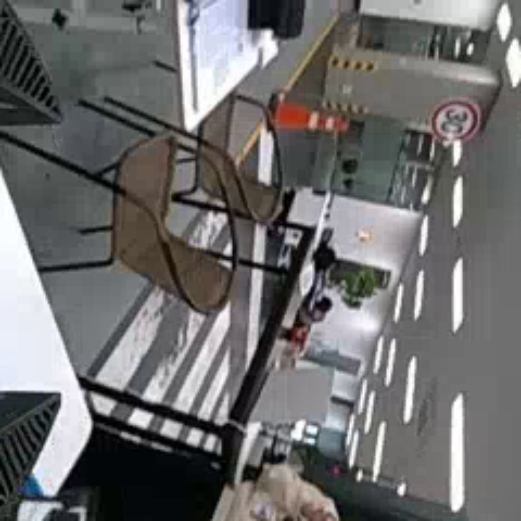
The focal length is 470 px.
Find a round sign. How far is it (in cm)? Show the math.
Position in the image: (456, 116)
Edge pixels: (433, 121), (480, 121)
Span in pixels = 480 - 433 = 47 px
Real span ≈ 43.0 cm
Depth = focal length · real span / span in pixels = 470 · 43.0 / 47 = 430.0 cm
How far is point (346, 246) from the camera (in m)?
10.872
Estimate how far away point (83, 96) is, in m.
1.892
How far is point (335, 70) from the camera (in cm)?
778.2
